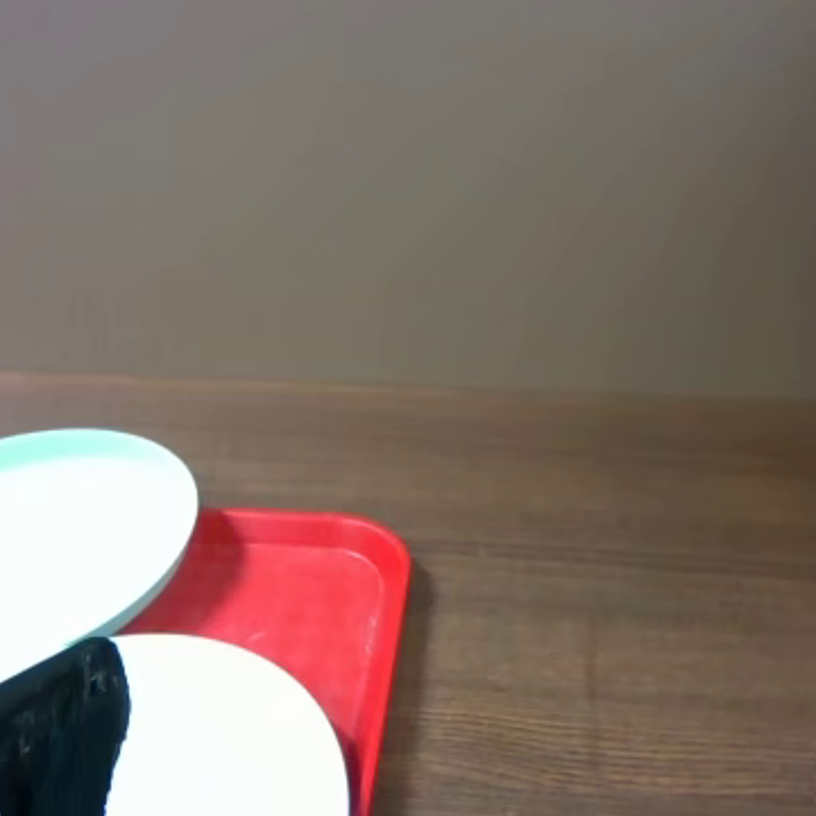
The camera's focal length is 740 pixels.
the red tray located at <284, 585> offset from gripper (L/R) - 10.4 centimeters to the left.
depth reading for the red tray located at <284, 585> - 38.3 centimeters.
